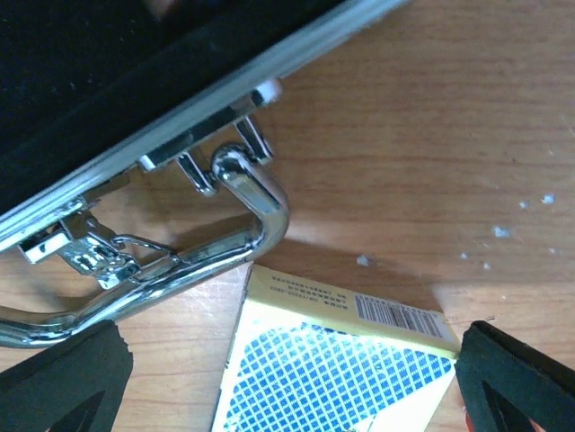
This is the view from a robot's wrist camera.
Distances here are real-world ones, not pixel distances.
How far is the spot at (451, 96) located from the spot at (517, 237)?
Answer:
Around 0.047 m
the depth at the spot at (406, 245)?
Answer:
Around 0.109 m
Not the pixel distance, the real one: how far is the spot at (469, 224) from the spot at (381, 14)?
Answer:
Around 0.070 m
